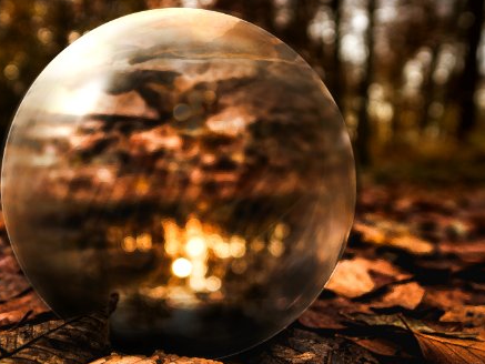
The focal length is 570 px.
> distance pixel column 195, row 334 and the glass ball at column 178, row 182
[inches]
~1.5 in.
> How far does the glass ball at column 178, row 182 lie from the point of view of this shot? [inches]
~5.0 in.
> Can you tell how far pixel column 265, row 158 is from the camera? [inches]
~5.1 in.
